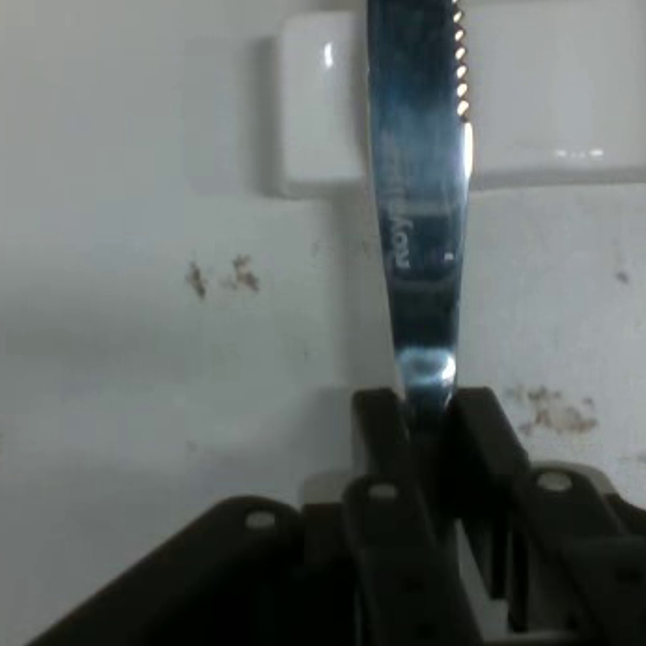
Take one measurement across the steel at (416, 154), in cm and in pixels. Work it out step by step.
Real span ≈ 1.8 cm
Opposite edges: (371, 155), (472, 153)
Apparent span = √((472 − 371)² + (155 − 153)²) = 101 px
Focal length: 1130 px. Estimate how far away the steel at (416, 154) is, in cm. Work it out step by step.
Distance from the camera = focal length × real span ÷ apparent span = 1130 × 1.8 ÷ 101 = 20.1 cm
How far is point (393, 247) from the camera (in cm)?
19.7
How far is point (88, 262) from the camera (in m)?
0.22
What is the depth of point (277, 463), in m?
0.22
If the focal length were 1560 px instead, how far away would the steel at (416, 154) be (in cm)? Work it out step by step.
Distance from the camera = focal length × real span ÷ apparent span = 1560 × 1.8 ÷ 101 = 27.8 cm
